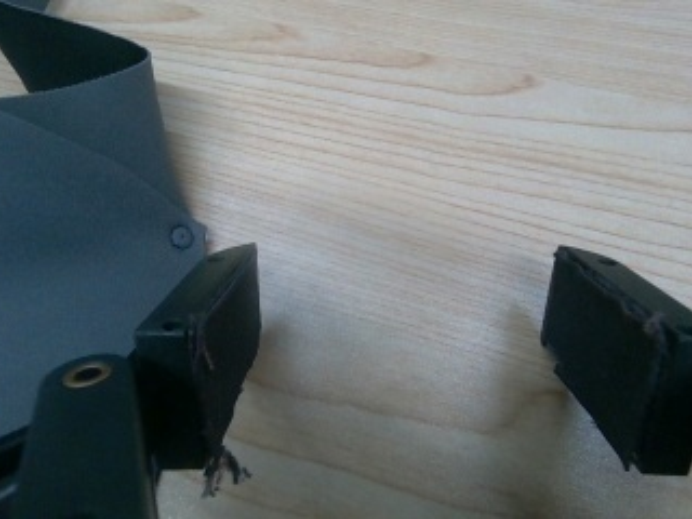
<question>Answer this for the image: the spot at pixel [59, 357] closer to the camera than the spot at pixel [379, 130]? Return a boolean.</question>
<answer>True</answer>
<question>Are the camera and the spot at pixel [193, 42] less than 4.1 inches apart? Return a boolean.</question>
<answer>False</answer>
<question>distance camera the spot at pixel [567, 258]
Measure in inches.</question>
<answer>Around 3.3 inches.</answer>
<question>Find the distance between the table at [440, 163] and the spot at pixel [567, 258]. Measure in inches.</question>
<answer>2.2 inches</answer>
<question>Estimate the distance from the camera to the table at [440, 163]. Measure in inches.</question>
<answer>The table at [440, 163] sits about 5.2 inches away.</answer>
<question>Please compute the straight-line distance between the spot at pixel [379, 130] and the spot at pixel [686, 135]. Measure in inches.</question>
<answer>About 3.5 inches apart.</answer>
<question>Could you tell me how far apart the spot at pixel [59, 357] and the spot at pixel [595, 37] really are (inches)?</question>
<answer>About 7.0 inches apart.</answer>
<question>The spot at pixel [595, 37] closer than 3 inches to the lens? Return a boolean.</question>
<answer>False</answer>
